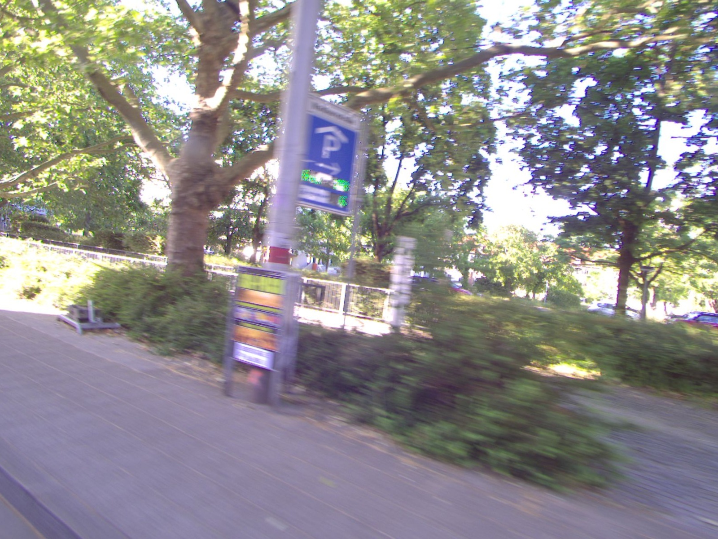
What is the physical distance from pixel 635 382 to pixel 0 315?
35.8 ft

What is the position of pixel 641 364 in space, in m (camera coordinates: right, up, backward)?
(5.17, -1.68, -7.75)

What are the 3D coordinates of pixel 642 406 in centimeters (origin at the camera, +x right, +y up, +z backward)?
(432, -201, -643)

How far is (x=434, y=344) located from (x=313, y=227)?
139 feet

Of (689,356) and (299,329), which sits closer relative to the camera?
(299,329)

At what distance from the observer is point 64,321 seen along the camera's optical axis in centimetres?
697

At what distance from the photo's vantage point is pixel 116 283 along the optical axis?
24.3ft

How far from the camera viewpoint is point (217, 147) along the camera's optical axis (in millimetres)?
8700

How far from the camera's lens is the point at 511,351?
399 centimetres

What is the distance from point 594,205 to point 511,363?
11526 millimetres

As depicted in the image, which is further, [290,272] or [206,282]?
[206,282]

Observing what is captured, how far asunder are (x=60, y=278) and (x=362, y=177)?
621cm

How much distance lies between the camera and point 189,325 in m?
6.23

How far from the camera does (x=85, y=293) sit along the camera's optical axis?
304 inches

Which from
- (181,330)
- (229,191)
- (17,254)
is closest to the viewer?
(181,330)

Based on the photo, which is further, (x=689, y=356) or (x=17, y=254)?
(x=17, y=254)

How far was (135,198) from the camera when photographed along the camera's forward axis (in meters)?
34.4

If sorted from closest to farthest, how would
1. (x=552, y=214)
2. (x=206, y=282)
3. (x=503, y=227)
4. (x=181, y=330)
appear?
1. (x=181, y=330)
2. (x=206, y=282)
3. (x=552, y=214)
4. (x=503, y=227)

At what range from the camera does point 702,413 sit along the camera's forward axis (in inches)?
252

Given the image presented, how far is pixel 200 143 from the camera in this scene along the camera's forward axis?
24.8 feet

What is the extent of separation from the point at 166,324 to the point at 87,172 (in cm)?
1913

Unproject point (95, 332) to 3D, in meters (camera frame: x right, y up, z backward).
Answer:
(-3.83, -0.88, -6.69)

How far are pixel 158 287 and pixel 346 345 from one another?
3.54 m
